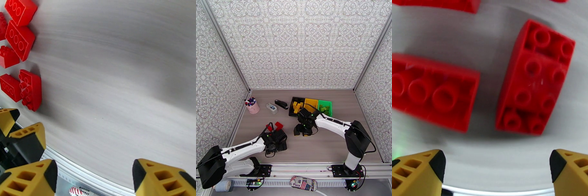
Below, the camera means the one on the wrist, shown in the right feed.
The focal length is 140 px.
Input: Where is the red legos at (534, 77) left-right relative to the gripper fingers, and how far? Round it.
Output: right: 2 cm
